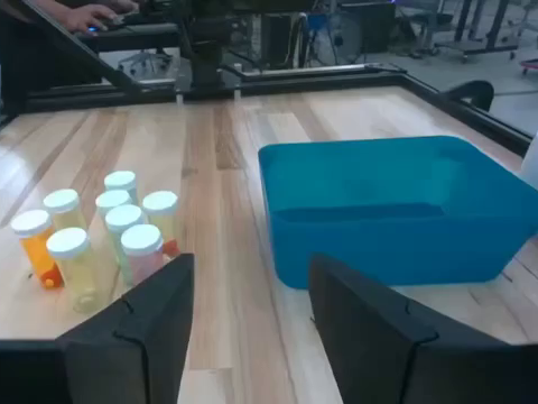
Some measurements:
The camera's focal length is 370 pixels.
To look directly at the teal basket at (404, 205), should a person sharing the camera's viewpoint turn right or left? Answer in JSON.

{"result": "right"}

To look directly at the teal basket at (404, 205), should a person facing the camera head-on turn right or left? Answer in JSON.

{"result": "left"}

